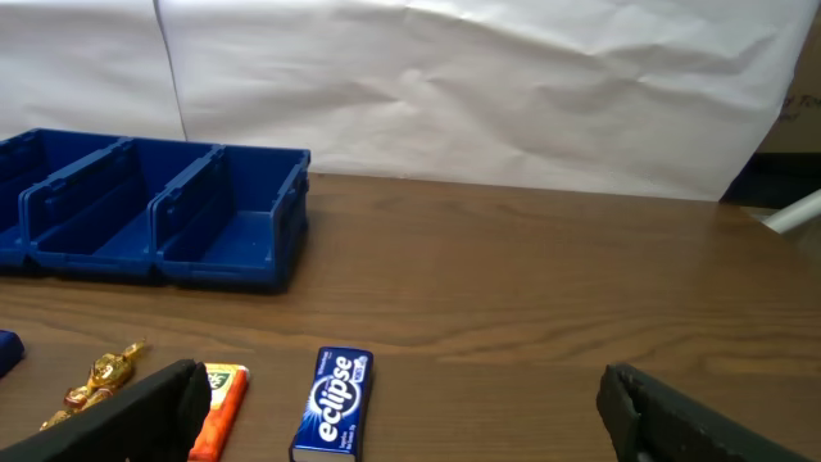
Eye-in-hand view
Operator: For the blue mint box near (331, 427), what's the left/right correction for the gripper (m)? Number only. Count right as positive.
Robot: -0.05
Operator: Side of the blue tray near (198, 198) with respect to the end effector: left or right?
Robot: left
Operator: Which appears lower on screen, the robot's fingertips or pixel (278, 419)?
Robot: pixel (278, 419)
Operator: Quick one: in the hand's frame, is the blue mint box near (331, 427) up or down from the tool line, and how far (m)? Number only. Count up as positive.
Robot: -0.14
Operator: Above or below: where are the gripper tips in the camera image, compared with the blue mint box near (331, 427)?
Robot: above
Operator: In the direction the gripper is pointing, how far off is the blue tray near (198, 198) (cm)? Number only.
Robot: 28
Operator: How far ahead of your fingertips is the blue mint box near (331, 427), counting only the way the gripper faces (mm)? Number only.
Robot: 85
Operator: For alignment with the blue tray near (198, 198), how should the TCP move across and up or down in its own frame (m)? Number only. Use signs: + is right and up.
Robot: (-0.20, -0.08)
